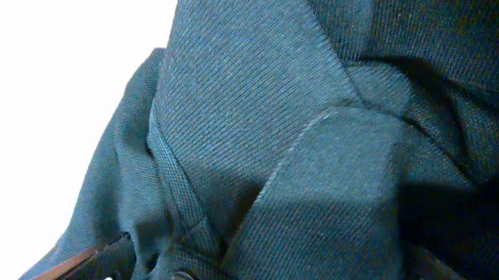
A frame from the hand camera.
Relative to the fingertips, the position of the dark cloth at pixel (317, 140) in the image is higher.
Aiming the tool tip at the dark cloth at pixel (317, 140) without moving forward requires 1.5 centimeters right and 4.2 centimeters up.
